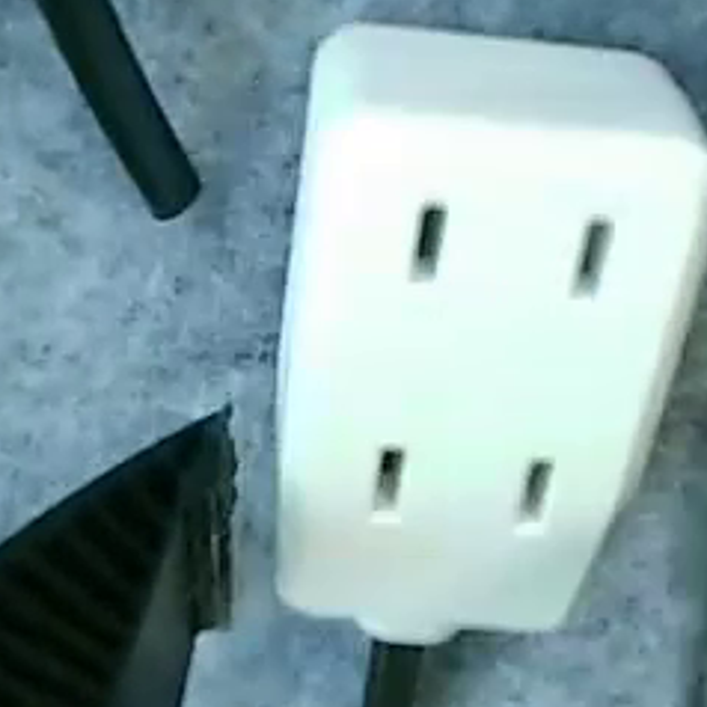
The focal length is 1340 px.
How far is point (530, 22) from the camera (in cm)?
11.9
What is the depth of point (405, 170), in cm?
10.4
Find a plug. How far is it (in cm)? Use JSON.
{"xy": [506, 215], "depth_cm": 10.5}
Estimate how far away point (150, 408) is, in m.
0.135
